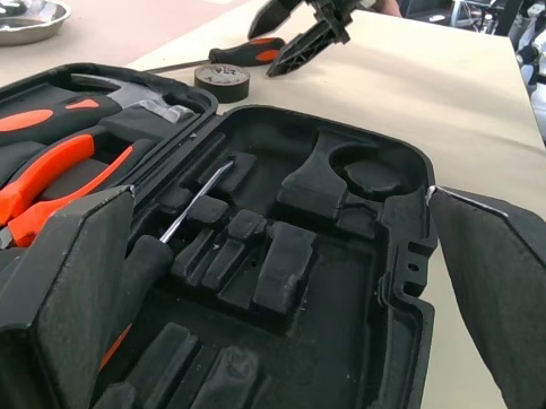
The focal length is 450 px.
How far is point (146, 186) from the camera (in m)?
0.228
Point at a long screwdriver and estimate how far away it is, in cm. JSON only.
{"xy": [148, 262], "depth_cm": 19.1}
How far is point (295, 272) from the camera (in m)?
0.195
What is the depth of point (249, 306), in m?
0.192
